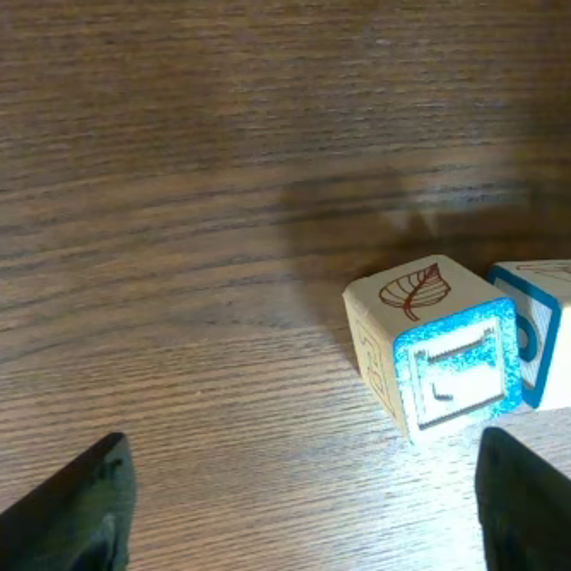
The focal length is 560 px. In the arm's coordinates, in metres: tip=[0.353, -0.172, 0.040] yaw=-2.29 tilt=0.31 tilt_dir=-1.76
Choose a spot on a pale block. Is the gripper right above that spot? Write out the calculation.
Pale block: at (431, 315)
Where the gripper would land: (253, 339)
Offset right in the image ~ 0.035 m
Offset up in the image ~ 0.015 m
Image right, in the arm's axes = (cos(yaw), sin(yaw)) = (cos(-2.29), sin(-2.29)) = (-0.659, -0.752)
Image up, in the arm's axes = (-sin(yaw), cos(yaw)) = (0.752, -0.659)
Move = offset right * image right + offset up * image up = 0.035 * (-0.659, -0.752) + 0.015 * (0.752, -0.659) = (-0.012, -0.036) m
Target = tip + move = (0.353, -0.172) + (-0.012, -0.036) = (0.341, -0.208) m
Length of the move = sqrt((-0.012)**2 + (-0.036)**2) = 0.038 m
Lined up (within 0.02 m)? 0.038 >= 0.02, so no
